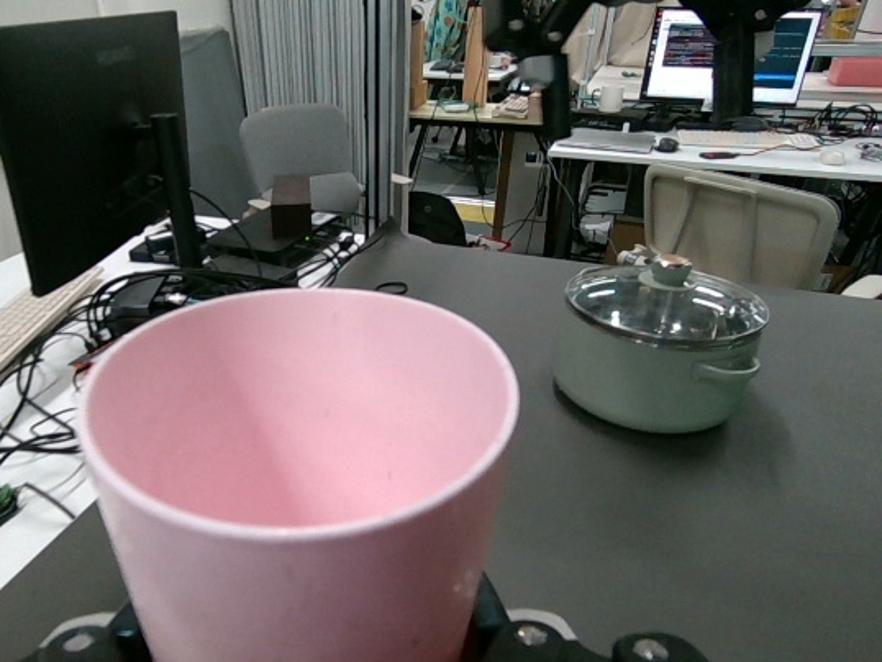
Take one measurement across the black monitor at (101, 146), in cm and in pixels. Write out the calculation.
Physical size ≈ 31.0 cm
Edge pixels: (72, 20), (124, 241)
Apparent size = √((124 − 72)² + (241 − 20)²) = 227 px
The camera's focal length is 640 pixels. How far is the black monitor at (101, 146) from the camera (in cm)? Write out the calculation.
Depth = focal length × physical size / apparent size = 640 × 31.0 / 227 = 87.4 cm
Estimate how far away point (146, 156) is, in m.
1.027
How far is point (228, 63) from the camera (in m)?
2.493
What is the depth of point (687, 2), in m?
0.450
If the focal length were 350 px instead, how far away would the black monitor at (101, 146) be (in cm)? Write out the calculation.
Depth = focal length × physical size / apparent size = 350 × 31.0 / 227 = 47.8 cm
